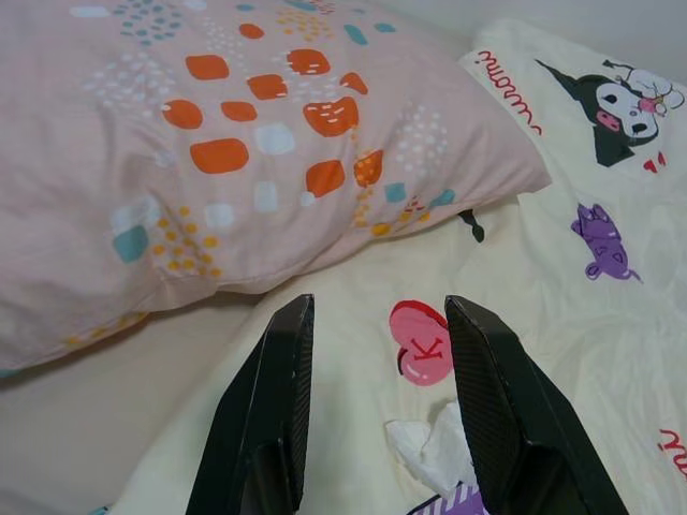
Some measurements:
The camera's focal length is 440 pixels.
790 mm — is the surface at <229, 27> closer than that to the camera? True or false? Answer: True.
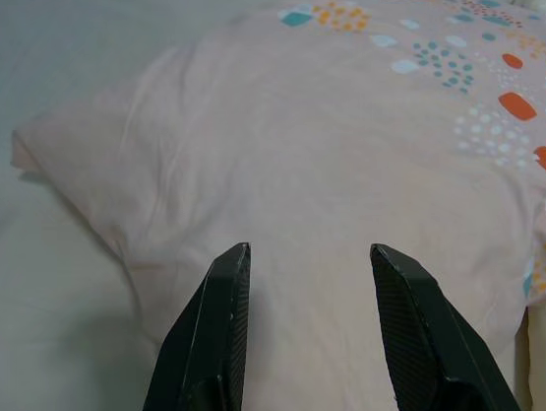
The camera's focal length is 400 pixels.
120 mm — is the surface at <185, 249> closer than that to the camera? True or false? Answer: False.
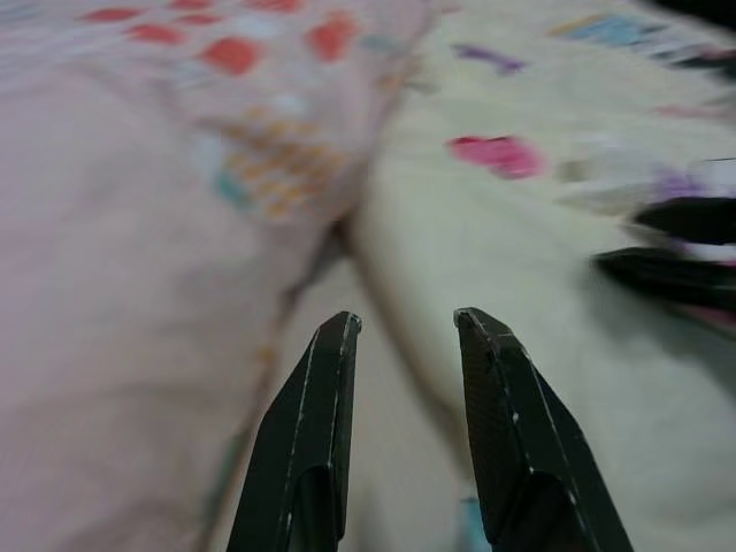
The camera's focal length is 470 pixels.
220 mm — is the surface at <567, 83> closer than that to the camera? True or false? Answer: False.
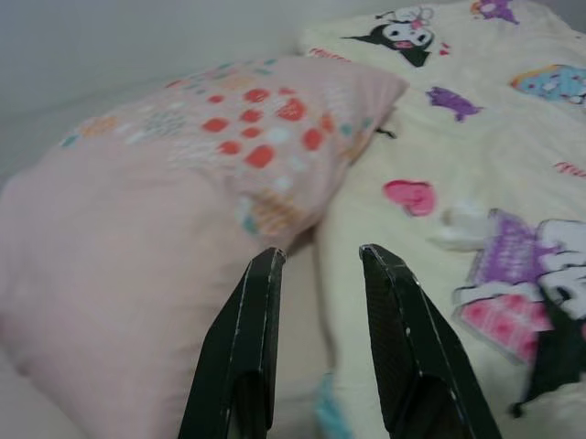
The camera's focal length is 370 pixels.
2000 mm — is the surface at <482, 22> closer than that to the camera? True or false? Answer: True.
